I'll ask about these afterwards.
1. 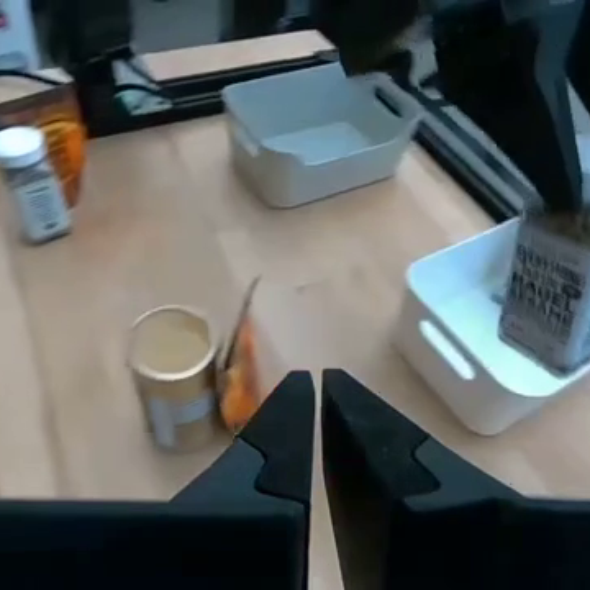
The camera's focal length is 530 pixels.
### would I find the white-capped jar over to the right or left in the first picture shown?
left

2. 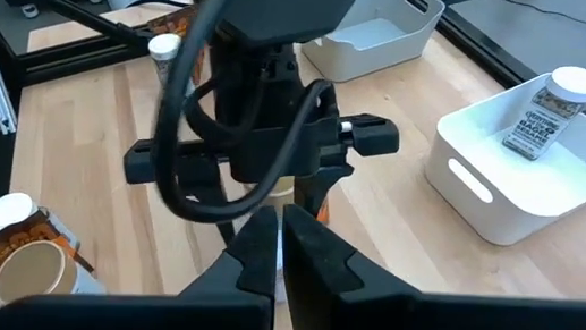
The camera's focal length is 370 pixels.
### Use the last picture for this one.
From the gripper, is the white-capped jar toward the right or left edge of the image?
right

